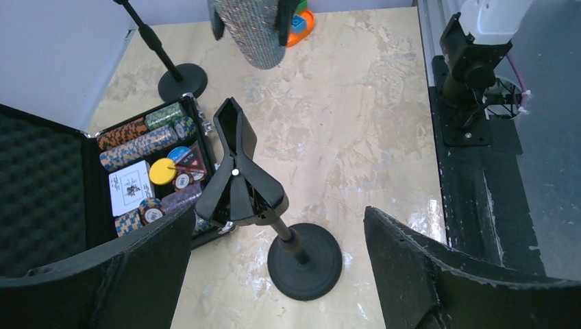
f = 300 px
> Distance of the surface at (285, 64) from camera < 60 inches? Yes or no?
Yes
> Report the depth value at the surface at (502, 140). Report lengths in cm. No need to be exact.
47 centimetres
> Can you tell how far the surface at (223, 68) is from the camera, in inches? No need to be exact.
26 inches
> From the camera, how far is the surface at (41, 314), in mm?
58 millimetres
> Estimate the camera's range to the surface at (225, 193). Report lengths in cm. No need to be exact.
17 centimetres
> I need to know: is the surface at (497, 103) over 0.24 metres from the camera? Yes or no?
Yes
